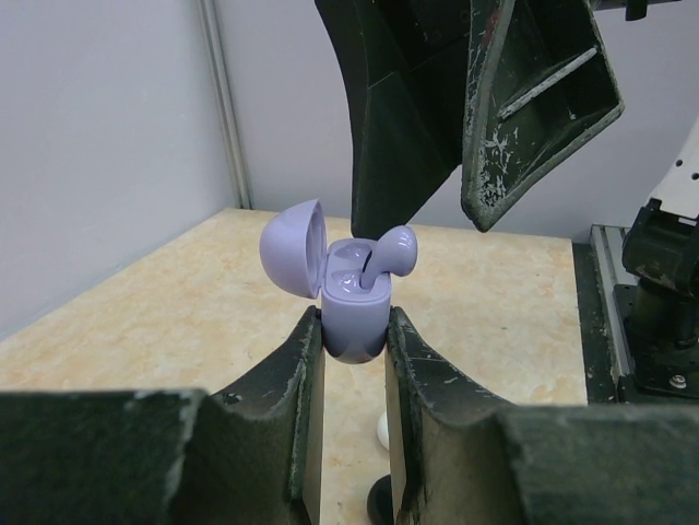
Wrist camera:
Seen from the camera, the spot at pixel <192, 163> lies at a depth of 33.5 inches.
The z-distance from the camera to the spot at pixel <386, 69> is 6.9 inches.
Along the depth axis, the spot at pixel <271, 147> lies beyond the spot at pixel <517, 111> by 30.7 inches.
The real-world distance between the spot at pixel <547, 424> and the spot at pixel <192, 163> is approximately 35.9 inches.
